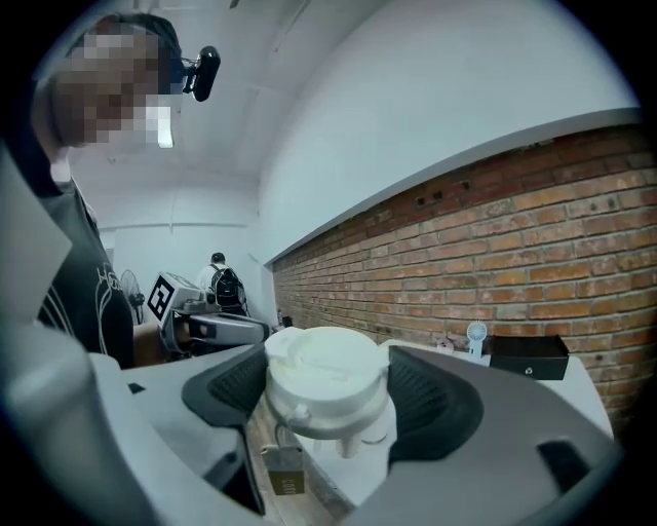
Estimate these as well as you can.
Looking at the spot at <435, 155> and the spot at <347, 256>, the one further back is the spot at <347, 256>.
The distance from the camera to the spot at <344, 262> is 1000 mm.
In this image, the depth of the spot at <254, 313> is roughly 2248 mm.
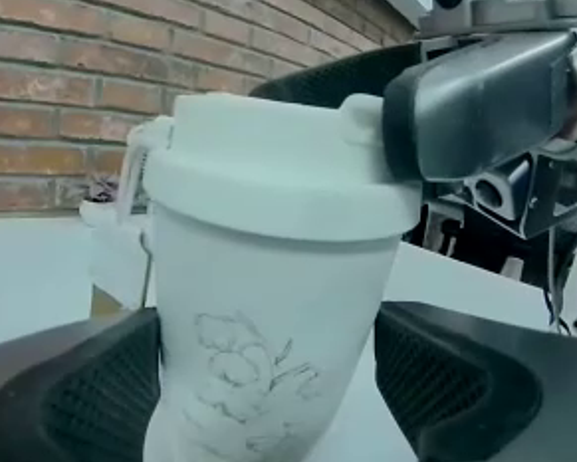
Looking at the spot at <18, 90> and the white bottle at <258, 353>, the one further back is the spot at <18, 90>.
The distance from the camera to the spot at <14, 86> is 305 mm.
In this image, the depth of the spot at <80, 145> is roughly 408 mm.
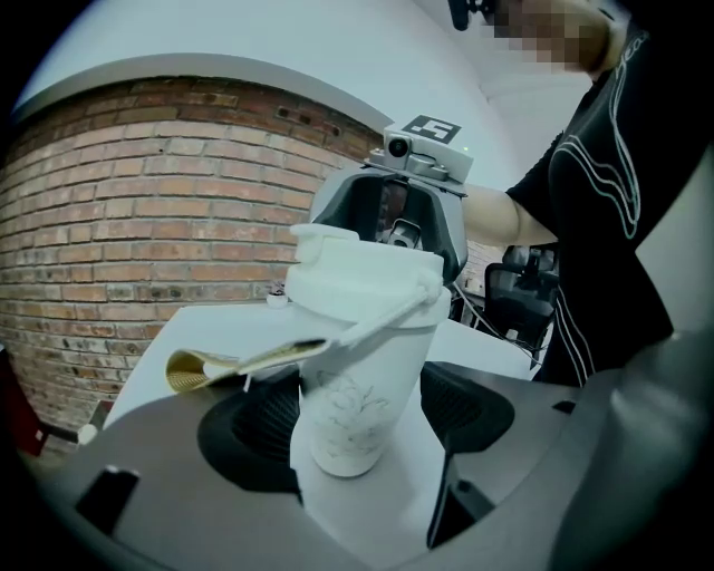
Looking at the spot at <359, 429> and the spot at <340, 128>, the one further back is the spot at <340, 128>.
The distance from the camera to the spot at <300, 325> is 63 mm.
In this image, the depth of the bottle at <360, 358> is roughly 58 mm.
